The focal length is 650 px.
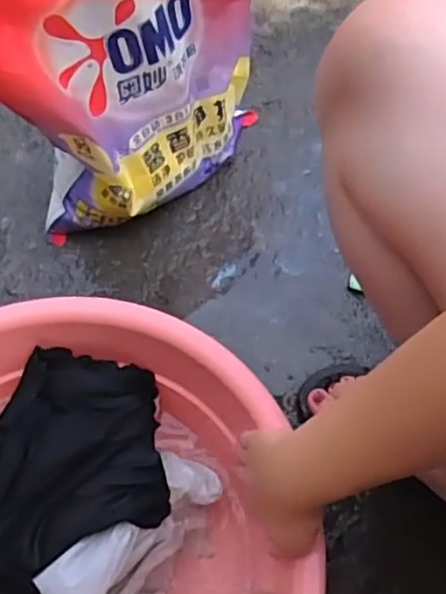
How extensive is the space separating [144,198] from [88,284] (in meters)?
0.128

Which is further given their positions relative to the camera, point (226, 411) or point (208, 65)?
point (208, 65)

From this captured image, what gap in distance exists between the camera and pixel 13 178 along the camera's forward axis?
83.4cm

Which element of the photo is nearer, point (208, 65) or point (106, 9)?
point (106, 9)

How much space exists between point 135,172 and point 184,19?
0.172 m

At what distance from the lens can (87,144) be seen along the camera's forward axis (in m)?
0.666

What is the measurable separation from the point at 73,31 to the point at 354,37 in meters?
0.310

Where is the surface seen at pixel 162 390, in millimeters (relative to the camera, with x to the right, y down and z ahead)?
(-62, 93, 656)

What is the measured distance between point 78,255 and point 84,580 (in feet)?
1.326

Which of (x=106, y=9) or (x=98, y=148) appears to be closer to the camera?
(x=106, y=9)

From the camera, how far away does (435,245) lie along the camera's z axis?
16.05 inches

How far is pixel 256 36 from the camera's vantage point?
3.076 feet

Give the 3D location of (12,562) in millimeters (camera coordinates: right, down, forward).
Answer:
(-170, 213, 522)

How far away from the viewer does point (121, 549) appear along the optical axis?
0.538 m

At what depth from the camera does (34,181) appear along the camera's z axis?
0.830 metres

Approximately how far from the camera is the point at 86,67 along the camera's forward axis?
0.630 meters

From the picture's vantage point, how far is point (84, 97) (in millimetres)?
645

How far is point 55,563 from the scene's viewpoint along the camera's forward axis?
1.702 feet

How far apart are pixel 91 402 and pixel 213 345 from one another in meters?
0.127

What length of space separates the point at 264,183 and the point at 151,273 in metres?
0.194

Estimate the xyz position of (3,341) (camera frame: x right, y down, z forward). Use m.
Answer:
(-0.212, 0.042, 0.618)
